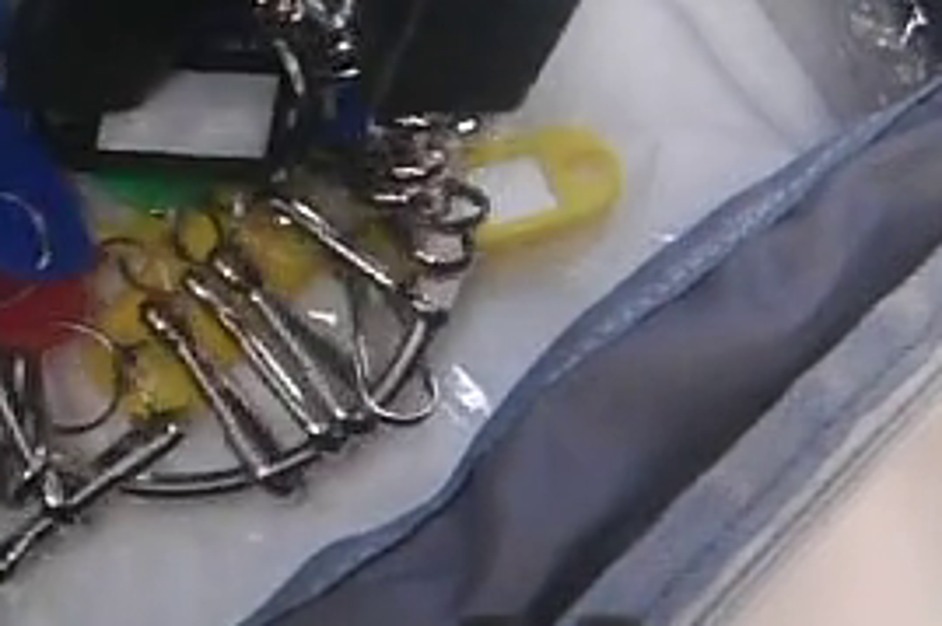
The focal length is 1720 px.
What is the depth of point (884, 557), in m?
0.267
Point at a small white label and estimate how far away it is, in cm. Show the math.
Location: (204, 117)
Opposite edges: (132, 111), (272, 119)
Apparent size = √((272 - 132)² + (119 - 111)²) = 140 px
Real size ≈ 2.2 cm
Depth = focal length × real size / apparent size = 1720 × 2.2 / 140 = 27.0 cm
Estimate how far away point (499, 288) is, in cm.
30.2
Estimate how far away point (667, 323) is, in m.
0.220
